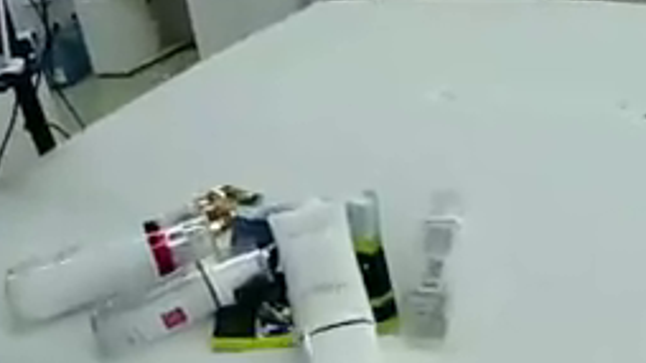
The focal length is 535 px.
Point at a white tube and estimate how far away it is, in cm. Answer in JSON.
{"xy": [324, 298], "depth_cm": 29.8}
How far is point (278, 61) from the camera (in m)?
0.838
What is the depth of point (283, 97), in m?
0.690
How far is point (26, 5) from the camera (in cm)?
383.5
